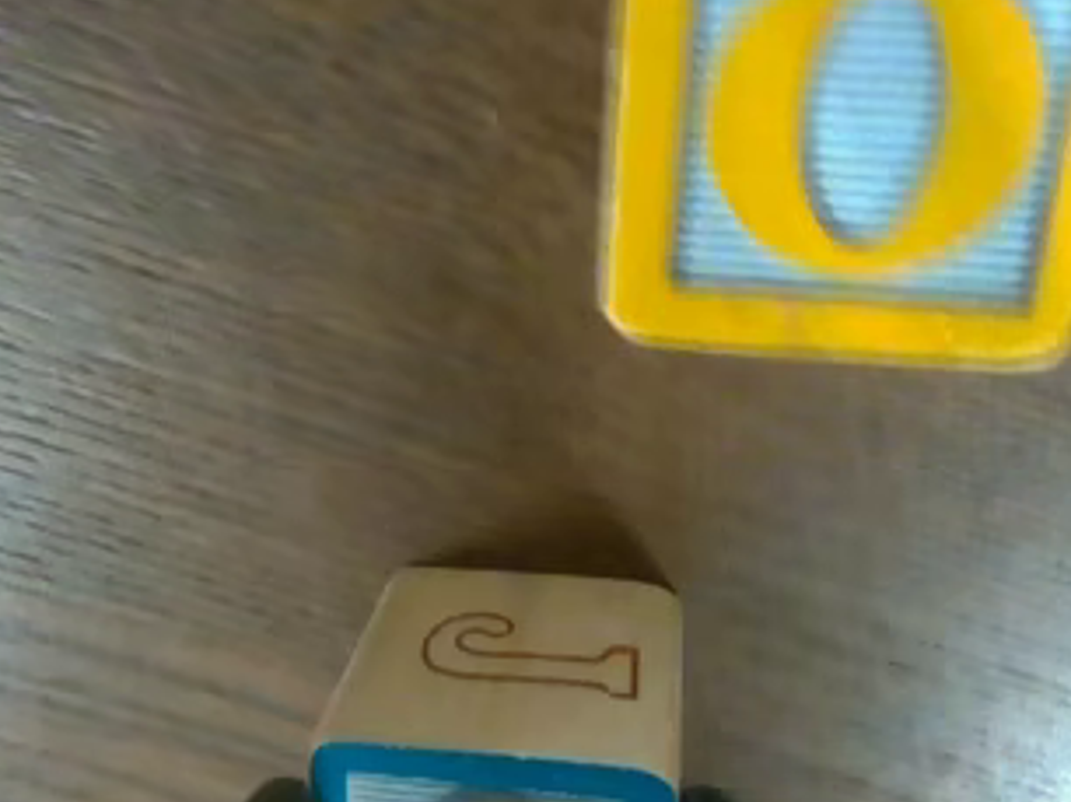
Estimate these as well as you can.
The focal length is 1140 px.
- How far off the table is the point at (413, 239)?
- 0.0 cm.
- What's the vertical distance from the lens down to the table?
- 10.4 cm.
